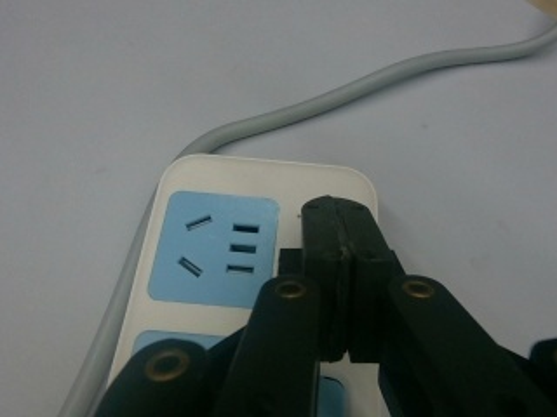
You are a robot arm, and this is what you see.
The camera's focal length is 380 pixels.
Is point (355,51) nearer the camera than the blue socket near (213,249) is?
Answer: no
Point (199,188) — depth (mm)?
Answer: ~118 mm
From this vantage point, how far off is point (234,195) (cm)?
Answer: ~11.7 cm
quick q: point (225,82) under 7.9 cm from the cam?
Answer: no
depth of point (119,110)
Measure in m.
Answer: ~0.166 m
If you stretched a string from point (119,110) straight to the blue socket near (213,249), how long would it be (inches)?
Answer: ~3.6 in
